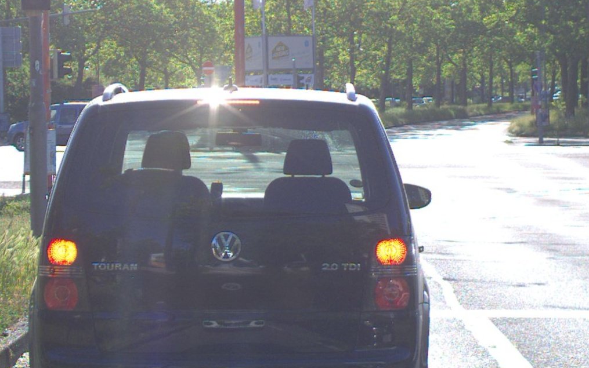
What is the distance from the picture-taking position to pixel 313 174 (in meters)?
8.07

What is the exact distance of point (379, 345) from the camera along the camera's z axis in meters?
8.00

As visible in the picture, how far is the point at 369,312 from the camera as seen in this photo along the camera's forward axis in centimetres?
804

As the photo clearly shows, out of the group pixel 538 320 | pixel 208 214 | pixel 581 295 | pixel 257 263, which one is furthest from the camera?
pixel 581 295

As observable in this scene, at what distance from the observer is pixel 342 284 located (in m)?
8.00

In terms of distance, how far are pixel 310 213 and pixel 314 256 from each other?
0.59 ft

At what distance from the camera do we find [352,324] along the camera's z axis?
8007mm

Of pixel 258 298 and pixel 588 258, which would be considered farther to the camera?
pixel 588 258

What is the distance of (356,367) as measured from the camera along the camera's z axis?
314 inches

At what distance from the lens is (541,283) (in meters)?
18.1

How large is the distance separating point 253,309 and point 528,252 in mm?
14536

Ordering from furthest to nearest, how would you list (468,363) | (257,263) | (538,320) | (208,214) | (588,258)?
(588,258) > (538,320) > (468,363) > (208,214) > (257,263)

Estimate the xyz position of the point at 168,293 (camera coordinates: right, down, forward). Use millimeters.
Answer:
(-490, 425, 7761)

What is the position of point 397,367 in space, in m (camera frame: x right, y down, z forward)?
(0.41, 0.73, 8.00)

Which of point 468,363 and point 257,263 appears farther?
point 468,363

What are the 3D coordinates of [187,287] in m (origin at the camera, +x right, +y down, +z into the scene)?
(-0.44, 0.42, 8.08)

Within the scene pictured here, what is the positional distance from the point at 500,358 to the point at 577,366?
620 mm

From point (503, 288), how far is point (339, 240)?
9542 millimetres

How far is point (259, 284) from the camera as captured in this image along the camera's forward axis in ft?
26.4

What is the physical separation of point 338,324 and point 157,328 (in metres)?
0.75

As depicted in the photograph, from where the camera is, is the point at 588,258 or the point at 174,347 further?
the point at 588,258

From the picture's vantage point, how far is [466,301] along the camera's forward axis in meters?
16.3

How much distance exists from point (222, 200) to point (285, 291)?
5.89 ft
